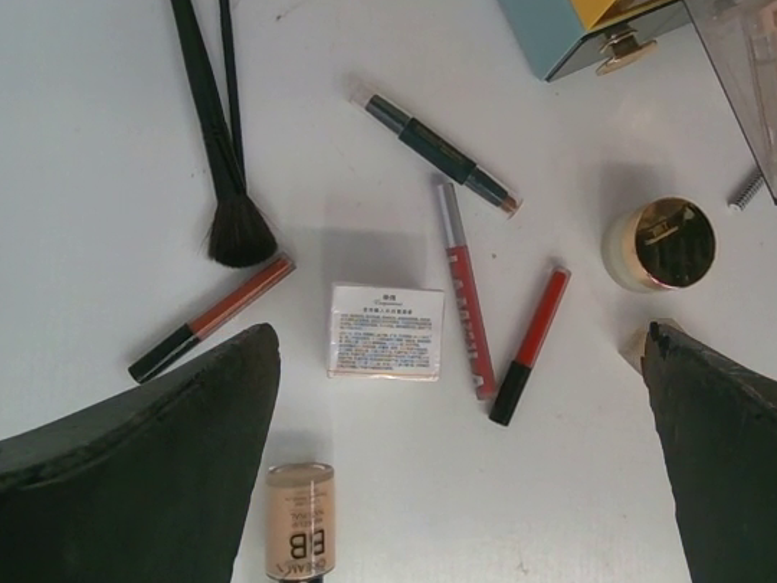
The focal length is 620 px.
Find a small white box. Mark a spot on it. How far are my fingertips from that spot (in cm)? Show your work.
Where the fingertips would meet: pixel (460, 337), depth ≈ 14.9 cm
Small white box: pixel (384, 326), depth ≈ 31.6 cm
Ahead = object depth − fingertip depth = 31.6 − 14.9 = 16.7 cm
Right of the fingertips ≈ -4.0 cm
Down from the fingertips ≈ 1.4 cm
Straight-line distance = √(ahead² + right² + down²) = √(16.7² + (-4.0)² + 1.4²) = 17.2 cm
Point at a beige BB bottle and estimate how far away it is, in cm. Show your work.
Position in the image: (300, 484)
Edge pixels: (267, 535), (333, 534)
Apparent size = √((333 − 267)² + (535 − 534)²) = 66 px
Actual size ≈ 3.4 cm
Distance from the camera = focal length × actual size / apparent size = 620 × 3.4 / 66 = 31.9 cm
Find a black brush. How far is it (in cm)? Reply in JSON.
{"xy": [241, 235], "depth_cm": 34.2}
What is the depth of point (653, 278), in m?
0.366
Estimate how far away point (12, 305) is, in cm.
32.9
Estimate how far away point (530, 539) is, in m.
0.377
